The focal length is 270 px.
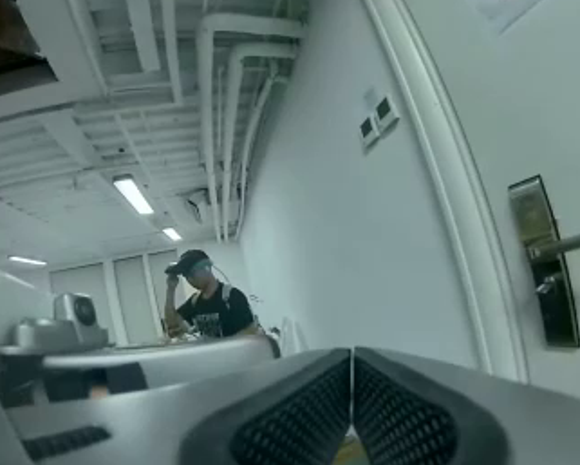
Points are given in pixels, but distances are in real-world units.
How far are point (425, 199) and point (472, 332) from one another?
1.196 ft

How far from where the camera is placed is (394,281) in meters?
0.861

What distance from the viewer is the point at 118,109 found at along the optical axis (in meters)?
1.617

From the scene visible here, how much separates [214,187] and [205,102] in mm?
1449

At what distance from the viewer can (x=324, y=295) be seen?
155.4 centimetres

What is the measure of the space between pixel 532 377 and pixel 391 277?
1.727 feet

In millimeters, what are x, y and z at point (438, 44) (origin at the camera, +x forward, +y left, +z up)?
(492, -328, 446)

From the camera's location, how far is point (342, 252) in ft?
4.001

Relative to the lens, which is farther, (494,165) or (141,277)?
(141,277)

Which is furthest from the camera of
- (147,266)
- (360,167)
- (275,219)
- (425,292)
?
(147,266)

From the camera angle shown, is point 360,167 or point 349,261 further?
point 349,261

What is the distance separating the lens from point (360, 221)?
1.011 metres

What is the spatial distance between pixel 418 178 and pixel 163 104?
1698 mm

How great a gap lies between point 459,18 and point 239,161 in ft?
8.088

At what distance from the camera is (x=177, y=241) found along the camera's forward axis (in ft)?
14.308

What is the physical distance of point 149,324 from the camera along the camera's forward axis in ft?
14.559

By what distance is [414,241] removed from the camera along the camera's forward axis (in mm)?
727

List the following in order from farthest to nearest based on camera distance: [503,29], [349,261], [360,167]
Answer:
[349,261] > [360,167] > [503,29]

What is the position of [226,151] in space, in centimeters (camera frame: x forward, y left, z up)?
(230.9, 55.3, 68.4)

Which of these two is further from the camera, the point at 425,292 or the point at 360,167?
the point at 360,167

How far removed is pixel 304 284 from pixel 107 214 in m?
2.933

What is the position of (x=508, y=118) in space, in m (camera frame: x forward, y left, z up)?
(0.380, -0.401, 0.216)

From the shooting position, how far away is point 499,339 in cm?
47.4
